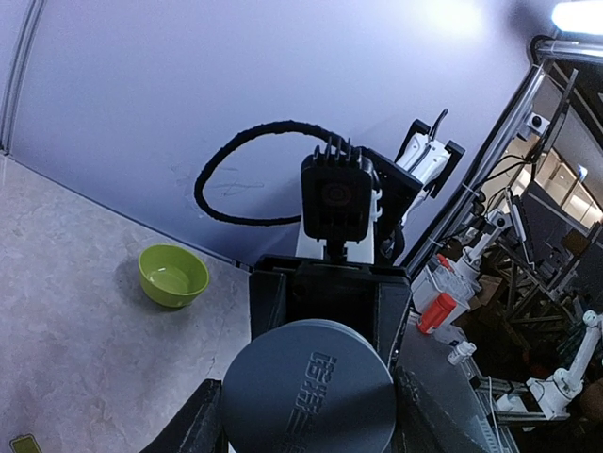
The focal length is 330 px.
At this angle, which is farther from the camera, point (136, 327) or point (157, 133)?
point (157, 133)

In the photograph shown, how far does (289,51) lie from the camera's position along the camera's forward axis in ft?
1.818

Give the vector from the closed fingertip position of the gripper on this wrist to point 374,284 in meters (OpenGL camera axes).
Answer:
(0.040, 0.018, -0.094)

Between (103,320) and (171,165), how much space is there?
357 mm

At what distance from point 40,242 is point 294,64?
1.754ft

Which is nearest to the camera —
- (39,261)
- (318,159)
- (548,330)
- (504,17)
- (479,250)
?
(318,159)

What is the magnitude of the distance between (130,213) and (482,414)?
91.0 centimetres

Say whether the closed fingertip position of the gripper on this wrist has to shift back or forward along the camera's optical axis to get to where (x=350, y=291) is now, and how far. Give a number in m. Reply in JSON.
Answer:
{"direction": "forward", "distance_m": 0.097}

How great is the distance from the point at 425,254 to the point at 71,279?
2.336ft

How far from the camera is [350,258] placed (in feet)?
0.694

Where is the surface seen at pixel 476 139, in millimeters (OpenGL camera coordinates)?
(382, 193, -648)

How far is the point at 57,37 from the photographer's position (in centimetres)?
48.2

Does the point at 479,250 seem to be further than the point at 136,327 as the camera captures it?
Yes

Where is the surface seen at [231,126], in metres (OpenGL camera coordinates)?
(-0.137, 0.192, -0.612)

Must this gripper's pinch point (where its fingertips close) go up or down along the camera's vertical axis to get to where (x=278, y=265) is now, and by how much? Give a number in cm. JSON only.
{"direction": "up", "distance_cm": 2.6}

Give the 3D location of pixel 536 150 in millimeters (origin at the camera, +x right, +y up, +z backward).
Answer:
(441, 144, -509)

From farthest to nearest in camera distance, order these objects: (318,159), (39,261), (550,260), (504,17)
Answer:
(550,260)
(504,17)
(39,261)
(318,159)

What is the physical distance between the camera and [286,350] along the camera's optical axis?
0.088 metres

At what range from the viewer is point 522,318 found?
2.956 metres

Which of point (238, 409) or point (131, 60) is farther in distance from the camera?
point (131, 60)

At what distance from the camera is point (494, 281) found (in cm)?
312.1

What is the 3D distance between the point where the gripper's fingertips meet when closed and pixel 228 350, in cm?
40.5

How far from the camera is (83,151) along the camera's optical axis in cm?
60.2

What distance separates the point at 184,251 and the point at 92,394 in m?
0.276

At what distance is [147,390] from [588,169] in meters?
5.226

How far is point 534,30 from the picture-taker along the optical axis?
529 millimetres

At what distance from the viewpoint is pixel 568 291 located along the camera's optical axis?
251.3 centimetres
